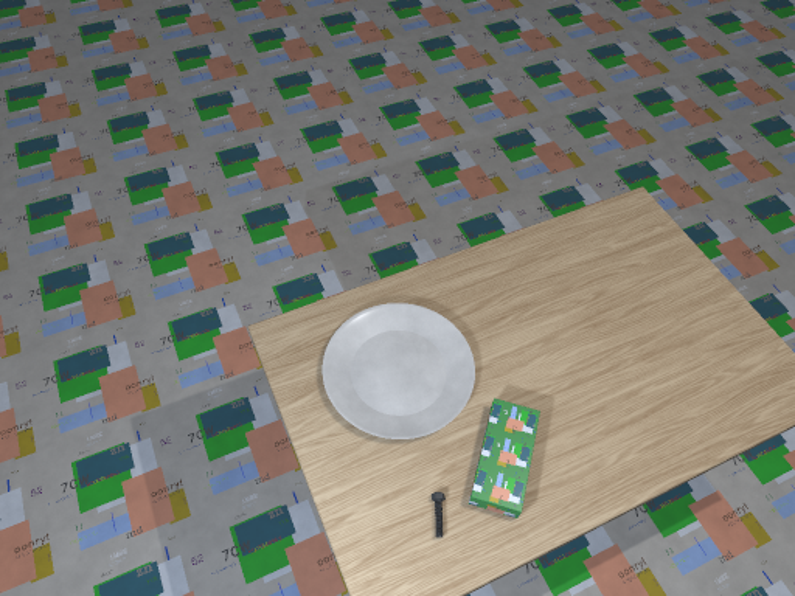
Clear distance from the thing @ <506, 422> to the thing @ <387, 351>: 1.5 inches
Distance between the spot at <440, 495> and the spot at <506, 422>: 6.3 inches
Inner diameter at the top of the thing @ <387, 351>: 10.2 inches
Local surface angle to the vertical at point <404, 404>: 90°
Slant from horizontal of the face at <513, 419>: 0°
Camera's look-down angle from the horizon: 56°
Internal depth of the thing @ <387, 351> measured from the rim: 0.7 inches
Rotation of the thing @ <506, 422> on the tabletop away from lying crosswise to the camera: 73°
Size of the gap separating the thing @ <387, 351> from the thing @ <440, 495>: 3.6 inches
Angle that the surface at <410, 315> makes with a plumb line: 70°
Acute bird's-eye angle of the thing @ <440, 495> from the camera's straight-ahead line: 2°
